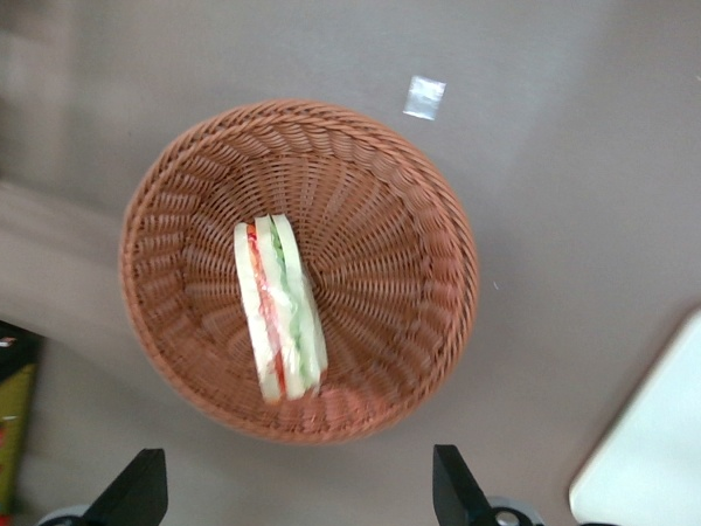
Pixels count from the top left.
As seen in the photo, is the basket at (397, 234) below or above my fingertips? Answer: Above.
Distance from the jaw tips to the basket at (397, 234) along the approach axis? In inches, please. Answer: About 9.6 inches.
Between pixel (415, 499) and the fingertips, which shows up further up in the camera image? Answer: The fingertips.
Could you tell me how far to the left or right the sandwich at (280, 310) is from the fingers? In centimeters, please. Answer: 2.4 centimeters left.
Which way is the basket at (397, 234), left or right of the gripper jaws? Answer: Right.
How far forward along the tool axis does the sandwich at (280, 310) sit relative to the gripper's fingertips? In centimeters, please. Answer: About 18.3 centimeters.
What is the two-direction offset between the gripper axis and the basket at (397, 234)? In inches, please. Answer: 2.8 inches right / 2.3 inches up.
